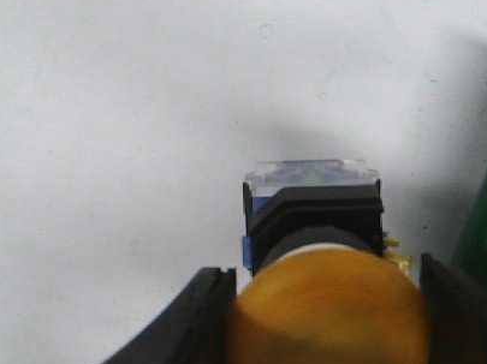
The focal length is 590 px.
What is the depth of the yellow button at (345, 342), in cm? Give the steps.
Real size ~ 3.7 cm
Endpoints: (227, 342), (428, 342)
Size in pixels = 428 - 227 = 201 px
Depth = focal length * real size / size in pixels = 590 * 3.7 / 201 = 10.9 cm
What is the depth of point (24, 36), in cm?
21.7
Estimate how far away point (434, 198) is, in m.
0.245
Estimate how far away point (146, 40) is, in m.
0.222
